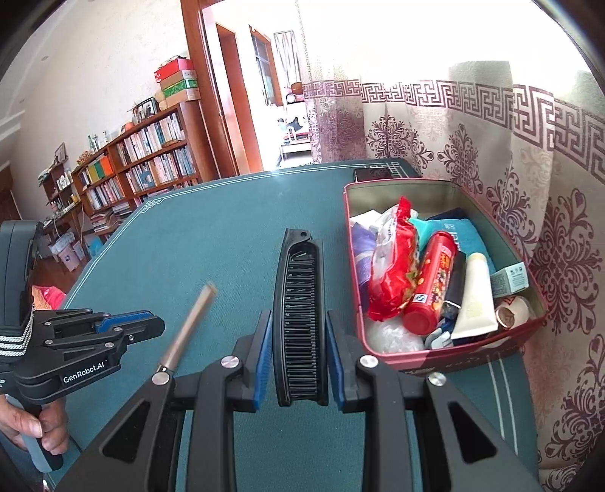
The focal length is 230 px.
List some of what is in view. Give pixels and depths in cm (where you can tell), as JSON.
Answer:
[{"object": "white tube", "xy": [475, 299], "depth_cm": 14.0}, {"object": "black folding comb", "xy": [300, 322], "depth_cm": 11.3}, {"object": "red tin", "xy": [454, 360], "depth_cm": 12.8}, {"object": "patterned curtain", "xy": [492, 151]}, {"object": "red canister", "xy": [433, 284], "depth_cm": 14.5}, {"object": "red snack bag", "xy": [391, 265], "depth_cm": 14.2}]

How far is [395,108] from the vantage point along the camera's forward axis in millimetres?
406

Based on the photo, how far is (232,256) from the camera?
32.5 centimetres

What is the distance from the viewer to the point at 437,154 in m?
0.335

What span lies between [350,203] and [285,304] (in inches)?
9.40

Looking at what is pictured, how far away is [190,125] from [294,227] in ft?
4.442

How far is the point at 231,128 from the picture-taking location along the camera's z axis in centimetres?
144.7

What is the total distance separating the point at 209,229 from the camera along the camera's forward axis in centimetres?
39.9

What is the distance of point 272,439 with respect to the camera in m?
0.142

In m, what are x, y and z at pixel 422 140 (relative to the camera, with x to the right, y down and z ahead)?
(0.219, -0.211, 0.332)

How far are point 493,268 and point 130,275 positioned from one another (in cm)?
54.8

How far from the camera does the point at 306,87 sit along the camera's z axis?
527 millimetres

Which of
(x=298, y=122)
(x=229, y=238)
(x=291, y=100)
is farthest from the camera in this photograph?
(x=291, y=100)

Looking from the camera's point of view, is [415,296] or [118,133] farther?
[118,133]

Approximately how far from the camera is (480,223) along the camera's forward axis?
22.5 centimetres

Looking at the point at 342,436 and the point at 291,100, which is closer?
the point at 342,436

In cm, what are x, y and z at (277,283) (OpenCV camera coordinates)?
(-1.2, 1.3, 12.4)

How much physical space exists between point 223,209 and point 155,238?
161mm
